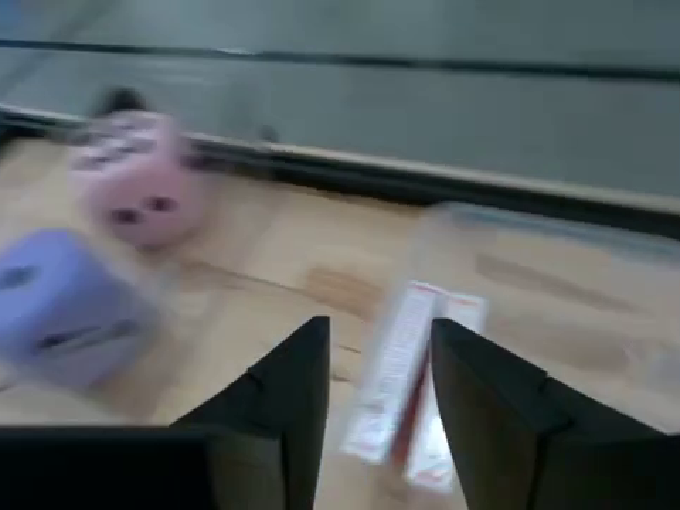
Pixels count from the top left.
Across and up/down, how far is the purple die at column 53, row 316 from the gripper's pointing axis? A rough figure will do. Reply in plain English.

It's 179 millimeters to the left and 73 millimeters down in the gripper's frame.

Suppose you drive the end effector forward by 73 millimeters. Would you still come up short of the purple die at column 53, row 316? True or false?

true

